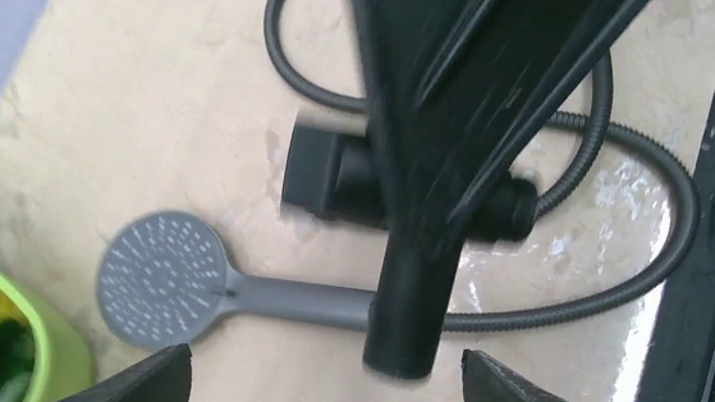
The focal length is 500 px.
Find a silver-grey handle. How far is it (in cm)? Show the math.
Position in the image: (312, 304)
Edges: (299, 320), (304, 283)
Span in pixels = √((304 − 299)² + (320 − 283)²) = 37 px
True span ≈ 2.8 cm
Distance = focal length × true span ÷ span in pixels = 500 × 2.8 ÷ 37 = 37.8 cm
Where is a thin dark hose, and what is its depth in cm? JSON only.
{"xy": [594, 128], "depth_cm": 34.8}
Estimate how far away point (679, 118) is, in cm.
35.6
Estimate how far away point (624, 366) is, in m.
0.33
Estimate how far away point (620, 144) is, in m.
0.36
